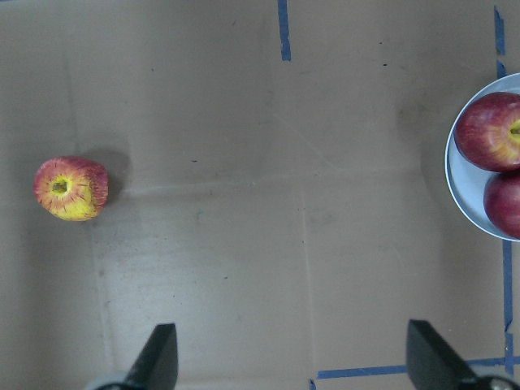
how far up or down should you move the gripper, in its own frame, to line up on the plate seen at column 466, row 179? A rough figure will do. Moving 5 cm up aligns it.
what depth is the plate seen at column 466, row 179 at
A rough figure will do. I'd say 41 cm.
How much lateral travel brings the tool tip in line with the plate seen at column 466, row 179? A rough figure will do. 21 cm right, approximately.
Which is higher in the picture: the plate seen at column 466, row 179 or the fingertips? The plate seen at column 466, row 179 is higher in the picture.
